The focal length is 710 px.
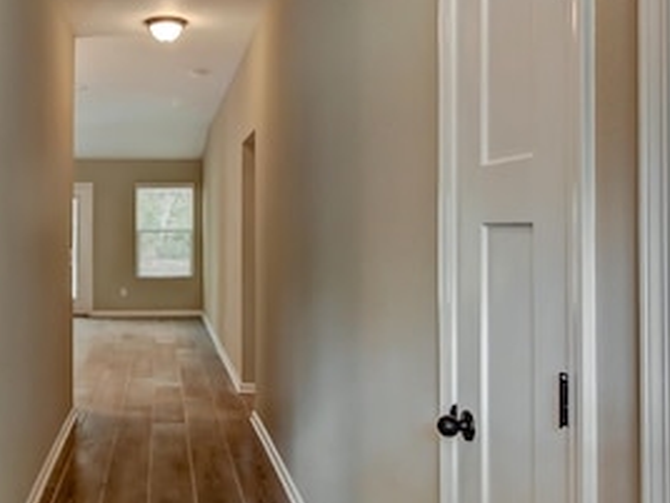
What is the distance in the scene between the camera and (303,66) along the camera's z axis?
3.20 m

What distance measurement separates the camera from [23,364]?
3.00 metres

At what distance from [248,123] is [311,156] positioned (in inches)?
87.8

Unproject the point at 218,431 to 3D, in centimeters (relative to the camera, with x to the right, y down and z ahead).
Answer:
(-81, 121, 472)

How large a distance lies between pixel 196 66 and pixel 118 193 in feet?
19.5

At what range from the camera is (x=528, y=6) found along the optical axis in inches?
54.6

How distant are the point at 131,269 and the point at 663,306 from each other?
35.0 ft

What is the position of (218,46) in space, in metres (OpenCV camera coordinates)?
(-0.87, -1.50, 5.04)

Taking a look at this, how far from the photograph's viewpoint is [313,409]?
303 cm

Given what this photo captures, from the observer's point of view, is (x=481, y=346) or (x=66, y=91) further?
(x=66, y=91)

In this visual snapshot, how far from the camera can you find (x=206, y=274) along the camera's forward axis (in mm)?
10493

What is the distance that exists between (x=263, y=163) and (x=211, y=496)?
1998mm

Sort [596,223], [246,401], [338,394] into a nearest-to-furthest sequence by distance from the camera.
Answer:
1. [596,223]
2. [338,394]
3. [246,401]

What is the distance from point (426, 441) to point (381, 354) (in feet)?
1.19

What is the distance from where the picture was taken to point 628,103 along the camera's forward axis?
1.13 m

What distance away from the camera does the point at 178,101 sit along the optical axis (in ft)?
22.9

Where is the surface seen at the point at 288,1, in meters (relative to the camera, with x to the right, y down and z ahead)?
(-0.25, -1.26, 3.56)

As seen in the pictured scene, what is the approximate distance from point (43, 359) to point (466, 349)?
8.66 ft

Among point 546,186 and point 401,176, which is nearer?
point 546,186

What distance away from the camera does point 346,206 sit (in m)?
2.51

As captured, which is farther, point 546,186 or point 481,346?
point 481,346

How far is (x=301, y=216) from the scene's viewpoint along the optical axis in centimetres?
326

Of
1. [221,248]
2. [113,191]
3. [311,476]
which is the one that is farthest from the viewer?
[113,191]
